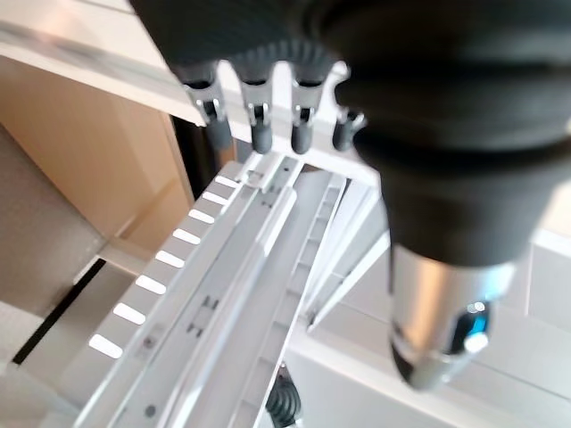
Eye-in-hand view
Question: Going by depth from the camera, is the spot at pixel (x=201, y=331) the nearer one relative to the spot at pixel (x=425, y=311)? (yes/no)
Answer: No

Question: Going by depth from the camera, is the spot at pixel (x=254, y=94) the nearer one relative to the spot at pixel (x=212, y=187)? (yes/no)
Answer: Yes

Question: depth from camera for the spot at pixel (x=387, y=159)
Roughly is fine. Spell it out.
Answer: Seven centimetres

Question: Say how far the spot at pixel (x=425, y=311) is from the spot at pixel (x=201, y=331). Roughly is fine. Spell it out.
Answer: Twenty-seven centimetres

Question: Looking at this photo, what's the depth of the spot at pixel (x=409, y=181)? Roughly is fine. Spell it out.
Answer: Six centimetres

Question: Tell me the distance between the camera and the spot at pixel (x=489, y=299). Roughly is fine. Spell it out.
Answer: Seven centimetres

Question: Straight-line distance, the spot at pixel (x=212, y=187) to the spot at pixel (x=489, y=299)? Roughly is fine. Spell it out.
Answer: Forty-two centimetres

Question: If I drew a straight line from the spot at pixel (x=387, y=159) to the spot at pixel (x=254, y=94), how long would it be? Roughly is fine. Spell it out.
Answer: Ten centimetres

